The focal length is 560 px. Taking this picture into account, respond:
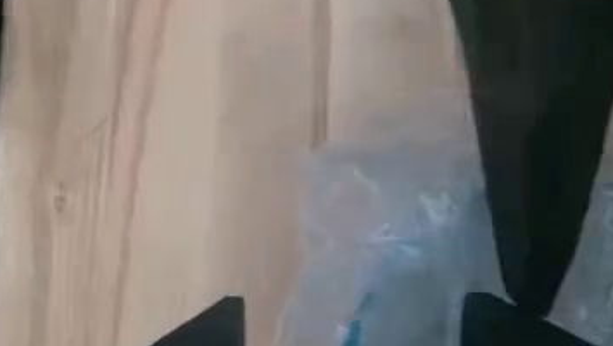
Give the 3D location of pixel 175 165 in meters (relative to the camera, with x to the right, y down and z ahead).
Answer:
(-0.052, -0.003, 0.223)

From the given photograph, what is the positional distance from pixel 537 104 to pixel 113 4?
0.20 metres

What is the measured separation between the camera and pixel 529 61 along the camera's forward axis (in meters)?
0.09

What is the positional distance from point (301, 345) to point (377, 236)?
0.162 feet

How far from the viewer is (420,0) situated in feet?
0.75

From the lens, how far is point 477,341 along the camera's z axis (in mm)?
97

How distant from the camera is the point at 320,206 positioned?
0.21m

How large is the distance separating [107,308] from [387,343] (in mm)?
109

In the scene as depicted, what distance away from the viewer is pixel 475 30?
3.54 inches

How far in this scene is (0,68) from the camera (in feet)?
0.78

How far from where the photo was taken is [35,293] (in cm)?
21.8

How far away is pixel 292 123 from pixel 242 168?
26mm

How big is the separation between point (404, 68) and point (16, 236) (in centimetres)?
17.0

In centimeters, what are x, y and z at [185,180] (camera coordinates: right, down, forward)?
(-4.8, 0.3, 22.2)

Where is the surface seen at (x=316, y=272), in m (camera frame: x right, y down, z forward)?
(0.004, 0.038, 0.209)

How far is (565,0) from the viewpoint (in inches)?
3.44

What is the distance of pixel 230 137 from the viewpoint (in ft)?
0.73

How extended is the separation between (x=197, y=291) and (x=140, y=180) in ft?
0.17
